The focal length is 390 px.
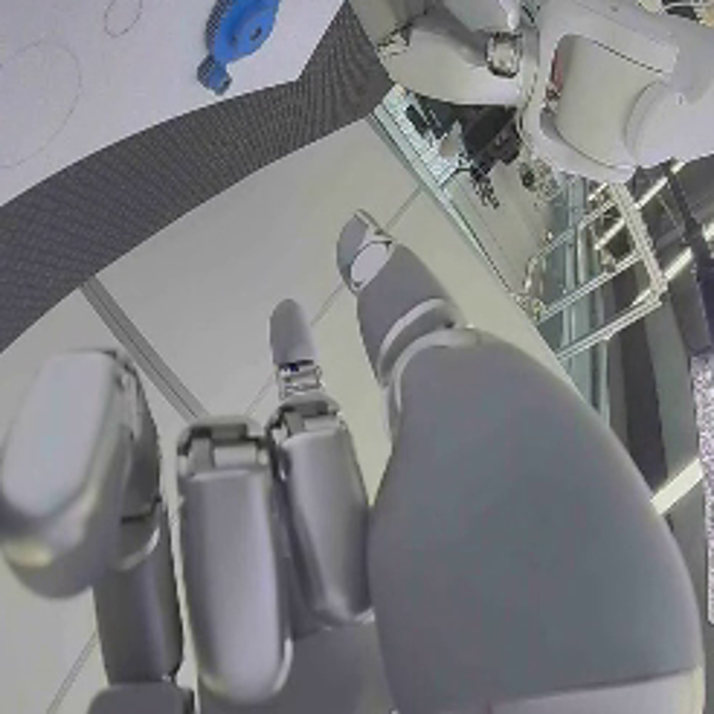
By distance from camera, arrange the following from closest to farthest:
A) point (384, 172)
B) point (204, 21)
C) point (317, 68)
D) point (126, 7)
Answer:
point (126, 7)
point (204, 21)
point (317, 68)
point (384, 172)

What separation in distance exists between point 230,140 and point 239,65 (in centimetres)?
11.2

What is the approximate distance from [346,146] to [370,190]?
0.15m

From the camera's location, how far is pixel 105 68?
188mm

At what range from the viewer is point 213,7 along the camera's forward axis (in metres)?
0.22

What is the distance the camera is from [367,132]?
1436mm

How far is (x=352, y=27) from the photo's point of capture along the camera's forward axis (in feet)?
1.35

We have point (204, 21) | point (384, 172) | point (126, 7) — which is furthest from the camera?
point (384, 172)

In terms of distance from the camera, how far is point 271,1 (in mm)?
246

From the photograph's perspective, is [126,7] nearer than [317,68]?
Yes

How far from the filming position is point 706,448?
1.541ft

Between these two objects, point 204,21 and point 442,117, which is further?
point 442,117

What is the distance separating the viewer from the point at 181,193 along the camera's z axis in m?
0.40

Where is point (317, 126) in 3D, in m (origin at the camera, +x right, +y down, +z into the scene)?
(-0.069, -0.304, 0.610)

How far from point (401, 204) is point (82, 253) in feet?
4.22

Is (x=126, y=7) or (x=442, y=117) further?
(x=442, y=117)

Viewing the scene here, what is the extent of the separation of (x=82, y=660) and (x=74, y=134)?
1189 millimetres

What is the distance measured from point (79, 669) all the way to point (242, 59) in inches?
49.51

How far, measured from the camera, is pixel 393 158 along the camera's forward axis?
148.7cm

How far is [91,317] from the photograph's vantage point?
757mm

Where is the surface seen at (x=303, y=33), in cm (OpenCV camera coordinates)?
(-5.8, -25.7, 34.3)

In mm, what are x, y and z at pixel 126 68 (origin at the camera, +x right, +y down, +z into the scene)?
(-147, -145, 202)

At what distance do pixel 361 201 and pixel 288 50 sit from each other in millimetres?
1016
